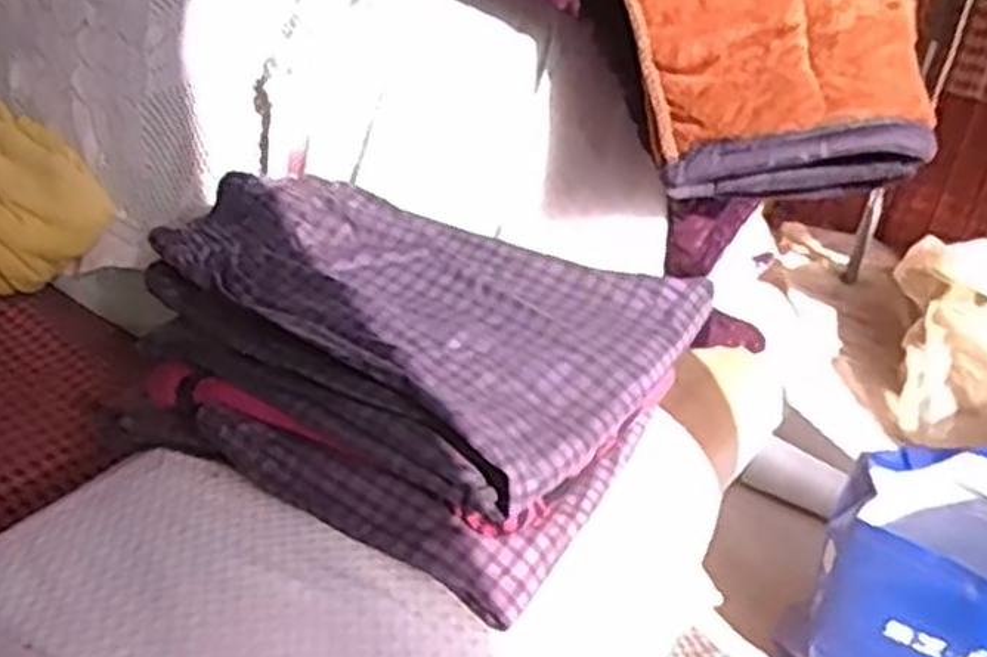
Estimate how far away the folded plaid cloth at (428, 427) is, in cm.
67.3
